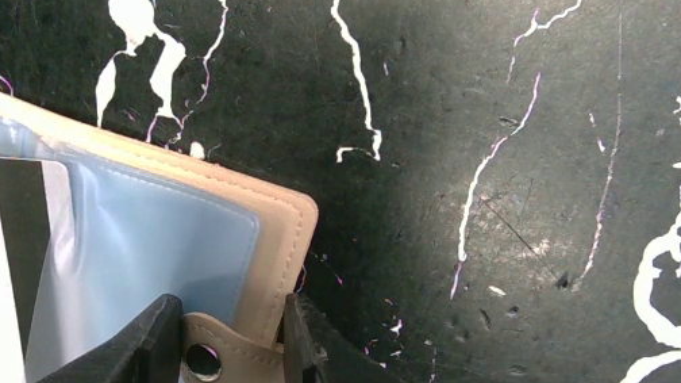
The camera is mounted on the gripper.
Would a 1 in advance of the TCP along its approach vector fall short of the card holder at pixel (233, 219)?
no
